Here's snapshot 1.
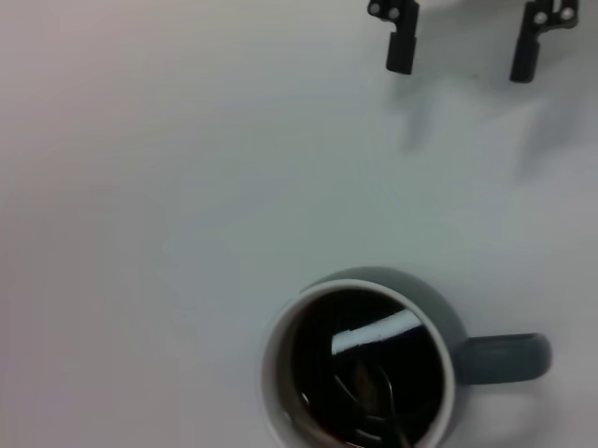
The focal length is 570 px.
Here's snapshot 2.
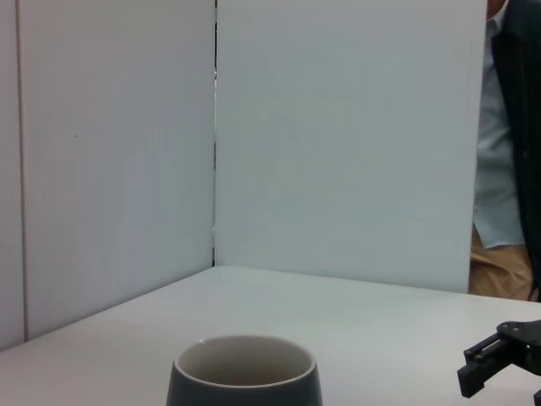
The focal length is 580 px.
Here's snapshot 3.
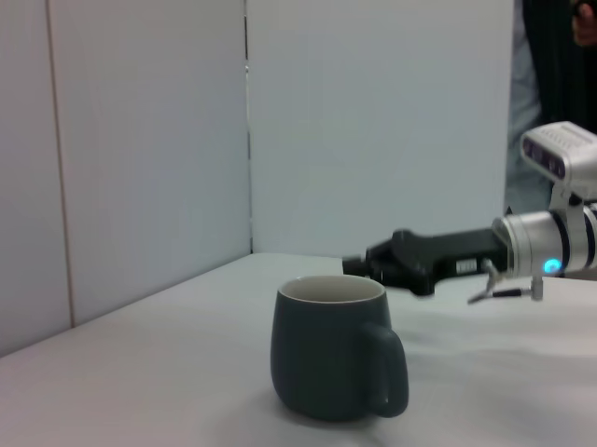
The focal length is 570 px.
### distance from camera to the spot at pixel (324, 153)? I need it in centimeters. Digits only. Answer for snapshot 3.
91.6

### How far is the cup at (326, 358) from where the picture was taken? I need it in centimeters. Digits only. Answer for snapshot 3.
39.1

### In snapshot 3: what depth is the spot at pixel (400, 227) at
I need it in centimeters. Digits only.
89.0

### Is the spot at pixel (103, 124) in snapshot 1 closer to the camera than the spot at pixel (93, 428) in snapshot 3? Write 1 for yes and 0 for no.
1

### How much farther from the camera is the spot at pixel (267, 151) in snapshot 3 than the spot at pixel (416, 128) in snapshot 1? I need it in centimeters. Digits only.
67.6

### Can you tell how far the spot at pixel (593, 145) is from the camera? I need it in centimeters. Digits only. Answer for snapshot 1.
25.2

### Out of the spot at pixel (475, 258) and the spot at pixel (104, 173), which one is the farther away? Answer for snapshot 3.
spot at pixel (104, 173)

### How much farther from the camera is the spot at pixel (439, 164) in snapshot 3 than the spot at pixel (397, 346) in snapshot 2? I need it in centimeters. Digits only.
23.6

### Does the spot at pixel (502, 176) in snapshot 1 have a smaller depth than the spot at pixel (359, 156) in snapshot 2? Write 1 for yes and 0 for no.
1

